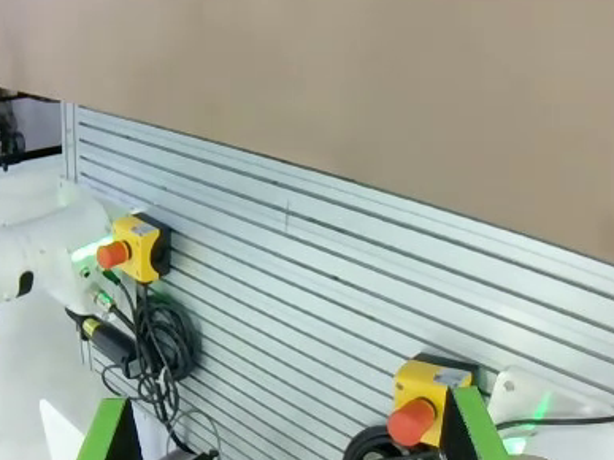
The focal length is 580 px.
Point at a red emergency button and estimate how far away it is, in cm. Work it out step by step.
Location: (413, 419)
Endpoints: (393, 439), (429, 403)
Apparent size = √((429 − 393)² + (439 − 403)²) = 51 px
True size ≈ 5.0 cm
Depth = focal length × true size / apparent size = 580 × 5.0 / 51 = 56.9 cm
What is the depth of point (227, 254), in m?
0.78
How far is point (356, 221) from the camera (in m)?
0.62
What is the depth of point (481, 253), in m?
0.54
